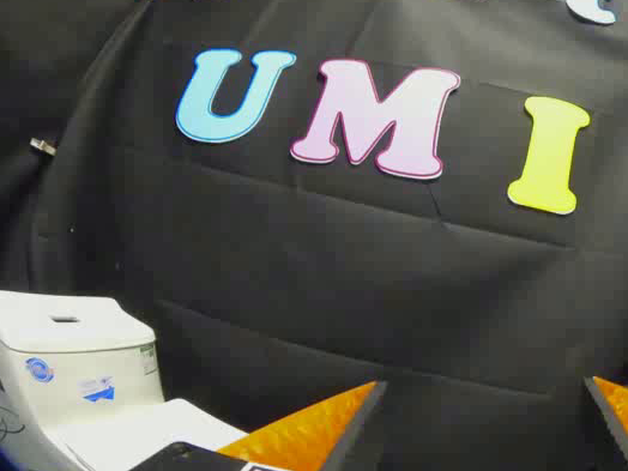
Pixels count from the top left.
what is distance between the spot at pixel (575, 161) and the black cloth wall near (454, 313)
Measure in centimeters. 58.0 cm
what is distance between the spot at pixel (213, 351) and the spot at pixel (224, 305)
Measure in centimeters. 13.0 cm
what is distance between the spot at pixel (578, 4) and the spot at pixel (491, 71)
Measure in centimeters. 51.3 cm
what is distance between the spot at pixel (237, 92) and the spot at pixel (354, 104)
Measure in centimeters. 33.4 cm
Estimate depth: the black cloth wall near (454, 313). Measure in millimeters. 814 mm
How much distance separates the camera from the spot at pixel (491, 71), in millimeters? 919 mm
